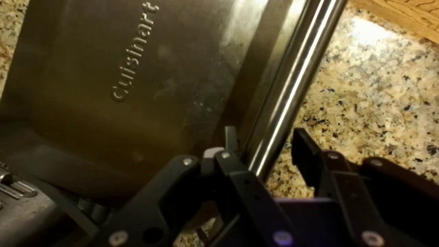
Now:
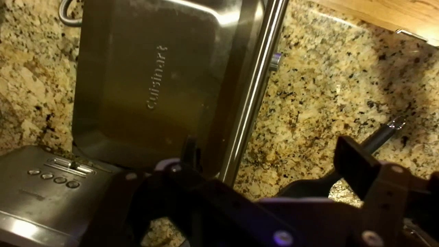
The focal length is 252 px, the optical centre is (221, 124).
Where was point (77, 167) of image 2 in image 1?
[13, 183]
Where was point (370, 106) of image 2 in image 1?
[431, 152]
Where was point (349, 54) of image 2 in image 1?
[406, 78]
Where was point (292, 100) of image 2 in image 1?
[323, 130]
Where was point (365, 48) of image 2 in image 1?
[429, 73]
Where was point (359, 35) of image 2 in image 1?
[422, 55]
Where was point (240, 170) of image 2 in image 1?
hidden
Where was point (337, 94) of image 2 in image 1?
[386, 130]
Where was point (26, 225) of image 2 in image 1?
out of view
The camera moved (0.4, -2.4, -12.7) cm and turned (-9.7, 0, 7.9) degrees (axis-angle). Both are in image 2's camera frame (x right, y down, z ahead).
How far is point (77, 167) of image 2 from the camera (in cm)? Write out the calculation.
Match in image 1: (13, 183)
Lens distortion: small
Without the rotation = (13, 183) rotated by (9.7, 0, -7.9) degrees = (27, 166)
Parallax in x = 27 - 77 = -50 px
Pixels from centre = 27 - 221 = -194 px
Depth = (focal length · move right - pixels from centre · move ahead) / parallax = (252 · 0.4 - (-194) · (-12.7)) / (-50) = (100.8 - 2463.8) / (-50) = -2363 / (-50) = 47.3 cm
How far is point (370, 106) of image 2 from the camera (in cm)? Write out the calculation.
Match in image 1: (431, 152)
Lens distortion: small
Without the rotation = (431, 152) rotated by (9.7, 0, -7.9) degrees = (431, 80)
Parallax in x = 431 - 370 = 61 px
Pixels from centre = 431 - 221 = 210 px
Depth = (focal length · move right - pixels from centre · move ahead) / parallax = (252 · 0.4 - 210 · (-12.7)) / 61 = (100.8 - (-2667)) / 61 = 2767.8 / 61 = 45.4 cm
